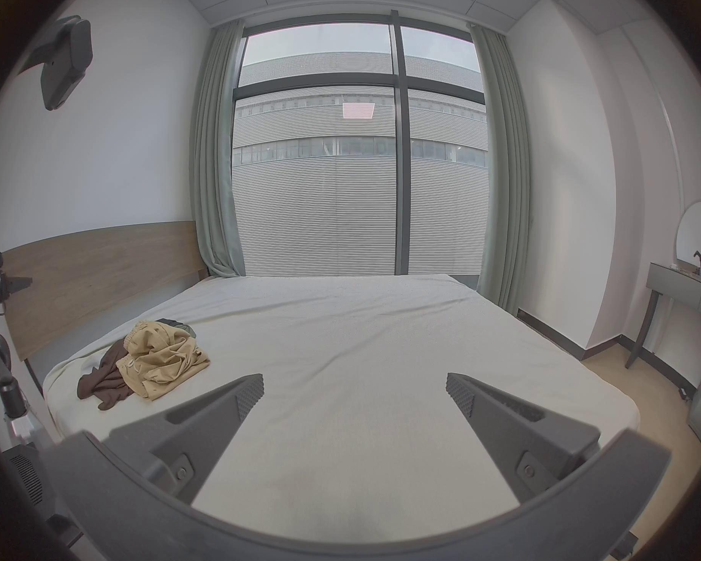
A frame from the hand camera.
1. Tell me how far into the scene the spot at pixel [381, 186] sits, measured from the camera.
approx. 1.45 m
2. Judging from the image, how far is the spot at pixel [421, 174] from the spot at pixel [492, 269]?
approx. 0.94 m
3. Need to know how much deeper the spot at pixel [492, 269] is than the spot at pixel [451, 346].
approx. 0.79 m
4. How far do you reckon the spot at pixel [383, 197] is from the spot at pixel [465, 246]?
approx. 0.78 m
5. what depth is the spot at pixel [421, 174] at
approx. 1.33 m
